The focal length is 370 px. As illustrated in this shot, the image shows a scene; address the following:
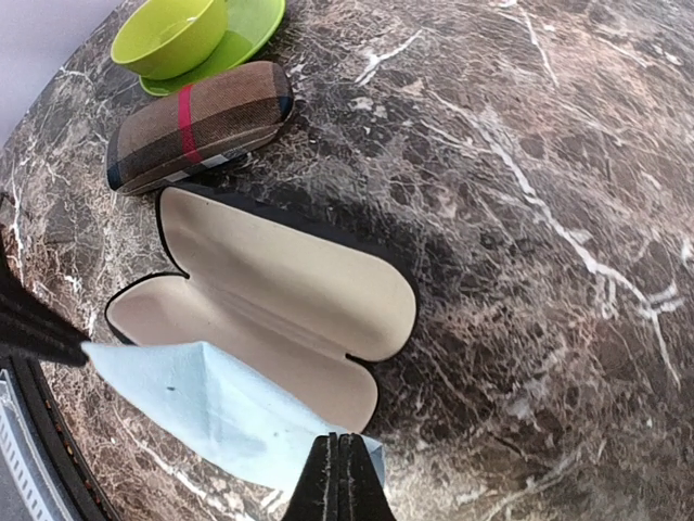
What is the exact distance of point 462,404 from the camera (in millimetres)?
166

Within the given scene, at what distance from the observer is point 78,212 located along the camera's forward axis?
0.281 metres

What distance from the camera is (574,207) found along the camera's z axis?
0.576 ft

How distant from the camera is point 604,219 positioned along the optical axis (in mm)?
169

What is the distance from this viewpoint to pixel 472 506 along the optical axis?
149 mm

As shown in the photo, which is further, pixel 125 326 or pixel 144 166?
pixel 144 166

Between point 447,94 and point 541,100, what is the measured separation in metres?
0.062

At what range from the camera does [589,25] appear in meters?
0.202

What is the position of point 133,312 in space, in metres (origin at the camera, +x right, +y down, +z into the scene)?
(-0.117, 0.029, 0.192)

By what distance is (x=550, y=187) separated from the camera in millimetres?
182

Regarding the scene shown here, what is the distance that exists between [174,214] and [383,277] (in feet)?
0.420

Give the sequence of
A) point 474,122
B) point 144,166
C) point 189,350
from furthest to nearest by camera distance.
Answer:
1. point 144,166
2. point 474,122
3. point 189,350

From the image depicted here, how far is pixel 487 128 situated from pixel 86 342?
9.09 inches

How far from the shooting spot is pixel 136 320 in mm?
185

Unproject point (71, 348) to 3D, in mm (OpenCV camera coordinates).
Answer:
(-97, 32, 110)

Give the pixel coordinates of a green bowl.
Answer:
(168, 33)

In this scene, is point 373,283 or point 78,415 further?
point 78,415

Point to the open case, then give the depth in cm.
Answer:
[272,294], 19.6 cm

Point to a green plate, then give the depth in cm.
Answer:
(255, 22), 27.1 cm

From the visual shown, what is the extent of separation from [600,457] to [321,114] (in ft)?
0.859

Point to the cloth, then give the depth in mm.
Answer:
[207, 407], 121 mm
